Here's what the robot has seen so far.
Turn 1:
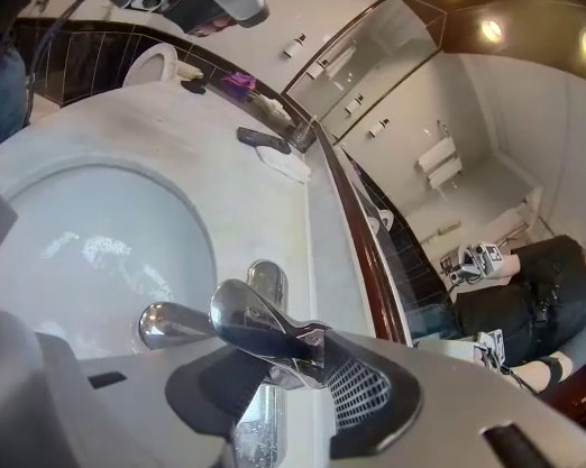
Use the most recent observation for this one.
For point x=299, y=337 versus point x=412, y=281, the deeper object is point x=412, y=281.
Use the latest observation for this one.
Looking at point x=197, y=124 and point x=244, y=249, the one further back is point x=197, y=124.
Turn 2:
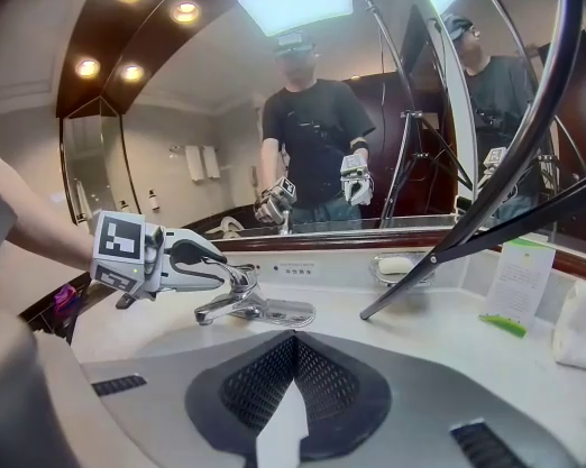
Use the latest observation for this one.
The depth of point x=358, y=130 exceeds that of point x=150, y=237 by 53.8 cm.
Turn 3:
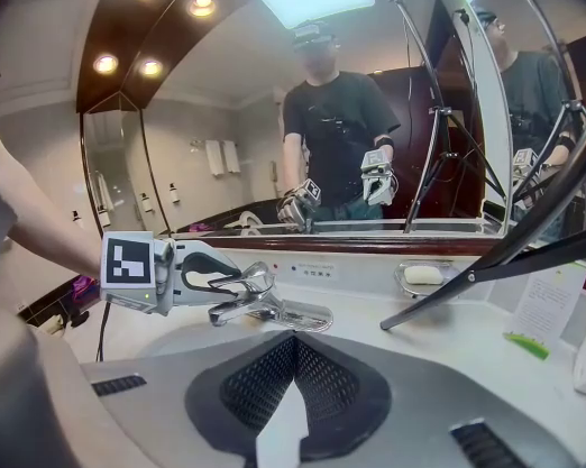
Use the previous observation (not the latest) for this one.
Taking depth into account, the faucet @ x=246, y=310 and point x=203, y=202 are 167.2 cm apart.
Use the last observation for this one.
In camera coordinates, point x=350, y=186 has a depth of 83.7 cm.
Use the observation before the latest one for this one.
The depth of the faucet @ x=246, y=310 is 32.1 cm.
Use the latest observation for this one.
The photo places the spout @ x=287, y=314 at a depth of 31.7 cm.
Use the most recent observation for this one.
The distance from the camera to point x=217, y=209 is 168.7 cm.
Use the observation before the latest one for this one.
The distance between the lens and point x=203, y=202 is 167.5 cm.
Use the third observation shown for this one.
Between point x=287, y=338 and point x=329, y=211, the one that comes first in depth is point x=287, y=338.
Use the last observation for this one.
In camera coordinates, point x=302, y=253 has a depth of 36.0 cm.
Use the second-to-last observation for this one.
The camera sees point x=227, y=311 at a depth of 25.8 cm.
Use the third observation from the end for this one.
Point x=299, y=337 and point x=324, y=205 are 32.2 cm apart.
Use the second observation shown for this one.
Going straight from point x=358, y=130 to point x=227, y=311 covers 89.8 cm.
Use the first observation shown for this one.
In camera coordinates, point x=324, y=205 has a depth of 38.4 cm.
